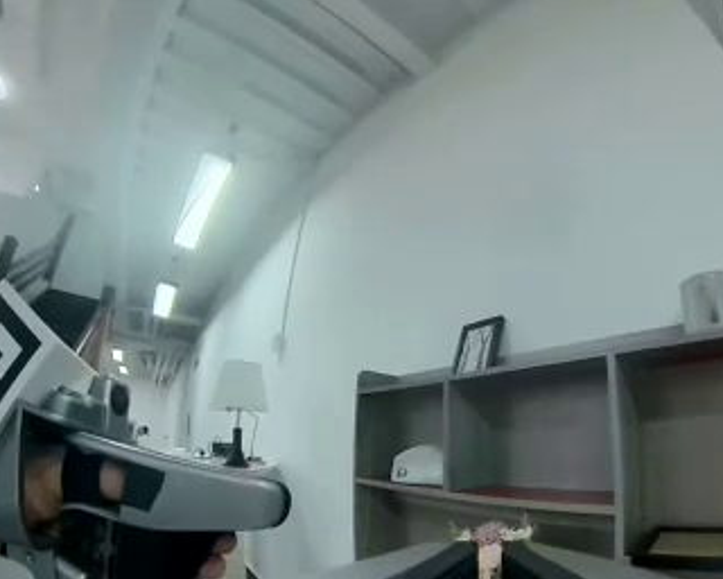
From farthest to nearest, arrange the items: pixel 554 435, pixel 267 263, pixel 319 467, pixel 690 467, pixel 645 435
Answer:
1. pixel 267 263
2. pixel 319 467
3. pixel 554 435
4. pixel 645 435
5. pixel 690 467

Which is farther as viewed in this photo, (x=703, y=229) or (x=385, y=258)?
(x=385, y=258)

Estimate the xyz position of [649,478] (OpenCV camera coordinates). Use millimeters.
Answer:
(418, 275, 331)

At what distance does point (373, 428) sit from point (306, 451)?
0.651 m

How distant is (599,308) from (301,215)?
1.989m

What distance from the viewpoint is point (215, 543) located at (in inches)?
6.38

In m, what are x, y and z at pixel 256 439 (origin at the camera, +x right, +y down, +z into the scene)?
(-0.644, 0.818, 1.926)

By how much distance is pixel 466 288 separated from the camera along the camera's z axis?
828mm

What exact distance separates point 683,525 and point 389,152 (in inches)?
62.48

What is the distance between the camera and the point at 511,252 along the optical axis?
74.2cm

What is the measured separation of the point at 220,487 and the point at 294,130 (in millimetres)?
2486

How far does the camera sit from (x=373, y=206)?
143.7 centimetres

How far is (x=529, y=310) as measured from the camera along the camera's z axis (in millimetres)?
645

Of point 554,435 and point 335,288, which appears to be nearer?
point 554,435

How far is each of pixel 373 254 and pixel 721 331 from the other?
1.121 meters

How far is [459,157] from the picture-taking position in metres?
1.056

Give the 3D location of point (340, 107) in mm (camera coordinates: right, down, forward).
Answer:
(-178, -1095, 2132)

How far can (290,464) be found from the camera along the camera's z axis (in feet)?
4.747

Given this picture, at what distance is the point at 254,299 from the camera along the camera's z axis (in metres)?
2.673

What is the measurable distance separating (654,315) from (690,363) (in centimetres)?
10.6

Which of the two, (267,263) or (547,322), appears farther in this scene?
(267,263)

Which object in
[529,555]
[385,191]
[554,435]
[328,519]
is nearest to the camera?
[529,555]

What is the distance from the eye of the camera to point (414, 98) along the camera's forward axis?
1535 mm
